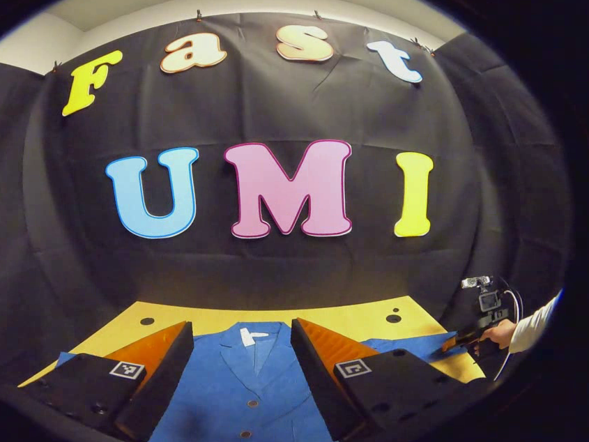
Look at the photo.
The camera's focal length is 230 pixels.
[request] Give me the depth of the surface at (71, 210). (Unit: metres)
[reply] 0.520 m
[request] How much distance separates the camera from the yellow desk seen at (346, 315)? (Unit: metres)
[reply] 0.721 m
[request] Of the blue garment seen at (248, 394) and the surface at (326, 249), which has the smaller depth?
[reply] The blue garment seen at (248, 394)
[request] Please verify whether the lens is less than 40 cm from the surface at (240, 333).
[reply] No
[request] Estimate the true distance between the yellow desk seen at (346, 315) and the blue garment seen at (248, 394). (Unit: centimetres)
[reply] 47.0 cm
